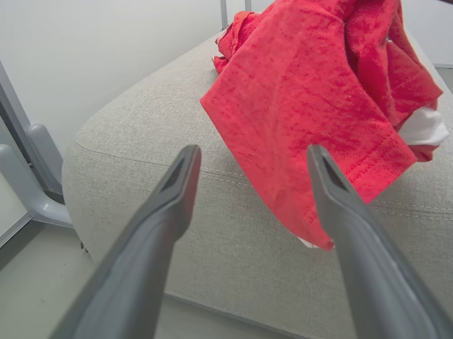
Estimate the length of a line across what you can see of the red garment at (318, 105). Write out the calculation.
True span ~ 13.7 cm
Opposite edges: (239, 163), (407, 41)
Span in the image = sqrt((407 - 239)**2 + (163 - 41)**2) = 208 px
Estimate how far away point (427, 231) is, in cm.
24.3
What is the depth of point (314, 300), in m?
0.300
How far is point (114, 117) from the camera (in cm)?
38.1
